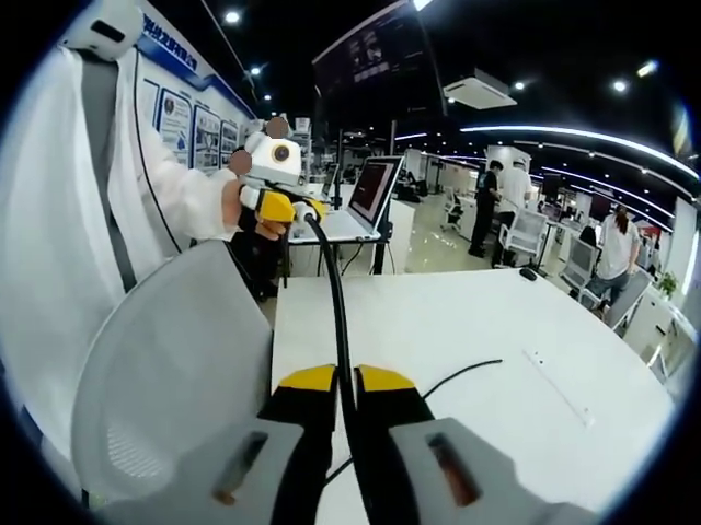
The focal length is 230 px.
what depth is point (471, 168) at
~4.79 meters.
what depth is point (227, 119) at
~2.51 meters.
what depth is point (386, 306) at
~0.60 meters.
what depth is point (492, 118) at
~3.45 meters.
